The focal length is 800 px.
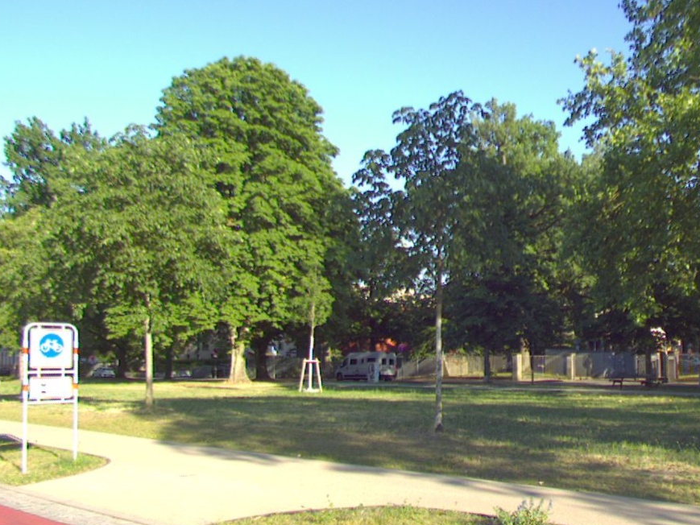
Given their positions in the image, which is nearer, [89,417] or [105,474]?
[105,474]

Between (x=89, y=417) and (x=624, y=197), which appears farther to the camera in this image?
(x=624, y=197)

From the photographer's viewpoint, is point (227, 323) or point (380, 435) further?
point (227, 323)

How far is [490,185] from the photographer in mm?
12387

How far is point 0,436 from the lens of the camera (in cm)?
1883

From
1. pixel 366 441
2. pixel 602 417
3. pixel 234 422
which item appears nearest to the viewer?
pixel 366 441

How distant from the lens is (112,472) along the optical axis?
12.5 meters

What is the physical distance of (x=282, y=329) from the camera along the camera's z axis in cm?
5766

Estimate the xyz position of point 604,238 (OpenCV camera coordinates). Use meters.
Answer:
(8.61, -0.83, 26.37)

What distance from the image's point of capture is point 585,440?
12296 millimetres

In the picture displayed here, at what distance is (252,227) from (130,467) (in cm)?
3457

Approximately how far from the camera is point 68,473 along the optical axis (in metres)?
12.6

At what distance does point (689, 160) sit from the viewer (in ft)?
69.6

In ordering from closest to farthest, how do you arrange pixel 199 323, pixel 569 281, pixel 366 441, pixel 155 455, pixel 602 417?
1. pixel 366 441
2. pixel 155 455
3. pixel 602 417
4. pixel 199 323
5. pixel 569 281

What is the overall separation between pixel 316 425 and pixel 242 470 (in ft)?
17.3

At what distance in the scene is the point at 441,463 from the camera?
1095 centimetres

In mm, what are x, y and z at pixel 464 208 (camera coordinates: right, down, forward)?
(1891, -866, 13123)

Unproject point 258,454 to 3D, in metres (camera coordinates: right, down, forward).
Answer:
(-1.46, 3.06, 13.38)

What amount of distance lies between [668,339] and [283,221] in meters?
22.5

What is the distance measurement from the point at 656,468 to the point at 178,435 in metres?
10.7

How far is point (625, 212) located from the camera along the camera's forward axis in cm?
2606

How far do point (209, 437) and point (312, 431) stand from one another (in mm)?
2216

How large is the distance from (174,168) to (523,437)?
43.1 ft
